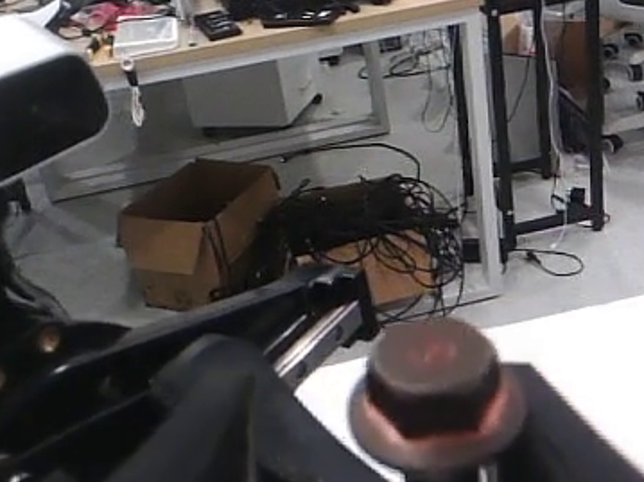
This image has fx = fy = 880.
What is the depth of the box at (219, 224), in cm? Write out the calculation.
Actual span ≈ 39.3 cm
Opposite edges: (129, 262), (276, 201)
Span in pixels = √((276 - 129)² + (262 - 201)²) = 159 px
Depth = focal length · actual span / span in pixels = 880 · 39.3 / 159 = 217.5 cm
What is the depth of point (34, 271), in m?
2.498
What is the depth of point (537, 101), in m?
2.458
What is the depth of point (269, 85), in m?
3.076
